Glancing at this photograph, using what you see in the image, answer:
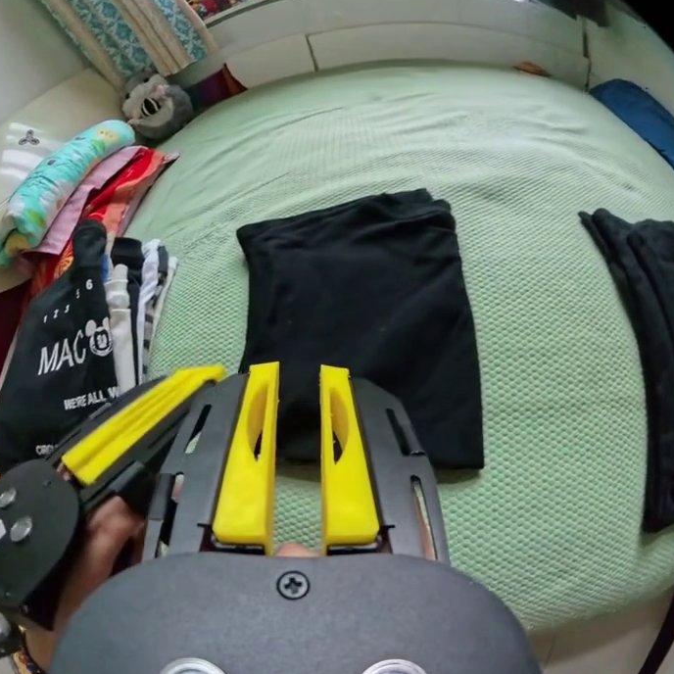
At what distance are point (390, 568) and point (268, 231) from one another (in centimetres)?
36.0

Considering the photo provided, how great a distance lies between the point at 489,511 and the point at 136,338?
1.411 feet

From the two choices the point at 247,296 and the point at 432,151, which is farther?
the point at 432,151

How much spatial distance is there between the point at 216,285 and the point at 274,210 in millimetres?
149

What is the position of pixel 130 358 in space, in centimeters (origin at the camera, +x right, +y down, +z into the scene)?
(-24.7, 1.8, 27.0)

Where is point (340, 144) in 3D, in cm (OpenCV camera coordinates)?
(1.6, -37.3, 46.9)

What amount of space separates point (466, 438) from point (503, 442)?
41 mm

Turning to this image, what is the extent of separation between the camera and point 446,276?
269 millimetres

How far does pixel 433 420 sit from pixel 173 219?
607 mm

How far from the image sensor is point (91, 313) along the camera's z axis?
0.235m

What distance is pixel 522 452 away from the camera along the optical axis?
0.203 metres

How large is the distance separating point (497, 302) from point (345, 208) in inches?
8.26

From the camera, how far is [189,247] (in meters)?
0.417

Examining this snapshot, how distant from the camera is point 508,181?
33.9 centimetres

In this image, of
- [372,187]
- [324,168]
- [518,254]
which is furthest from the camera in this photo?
[324,168]

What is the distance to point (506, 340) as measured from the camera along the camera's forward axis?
0.249m

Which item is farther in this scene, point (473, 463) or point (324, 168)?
point (324, 168)

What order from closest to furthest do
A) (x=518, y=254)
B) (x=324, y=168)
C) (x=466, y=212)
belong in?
(x=518, y=254) < (x=466, y=212) < (x=324, y=168)

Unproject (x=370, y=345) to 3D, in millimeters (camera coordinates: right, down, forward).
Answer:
(32, 7, 259)

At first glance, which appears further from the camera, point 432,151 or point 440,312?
point 432,151

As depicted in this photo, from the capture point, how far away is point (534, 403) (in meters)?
0.218

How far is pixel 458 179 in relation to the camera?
1.164ft

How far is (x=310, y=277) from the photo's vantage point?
30.3 cm
